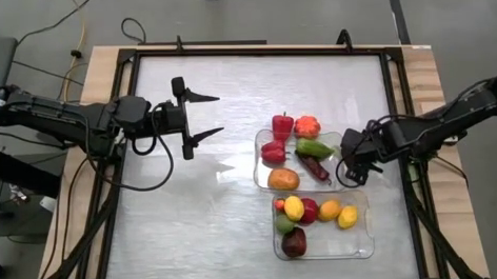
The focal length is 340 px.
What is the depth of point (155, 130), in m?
0.726
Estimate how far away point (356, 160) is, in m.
0.779
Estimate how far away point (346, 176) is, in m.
0.885
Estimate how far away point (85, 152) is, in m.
0.898
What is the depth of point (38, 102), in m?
0.700
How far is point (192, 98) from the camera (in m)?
0.746
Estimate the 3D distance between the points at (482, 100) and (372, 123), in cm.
29.3
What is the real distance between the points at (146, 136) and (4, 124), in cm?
30.5
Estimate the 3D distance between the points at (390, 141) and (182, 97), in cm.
47.8
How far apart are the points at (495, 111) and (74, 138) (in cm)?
97.9
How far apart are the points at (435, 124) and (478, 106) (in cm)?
8.8
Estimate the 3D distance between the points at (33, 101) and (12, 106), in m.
0.038
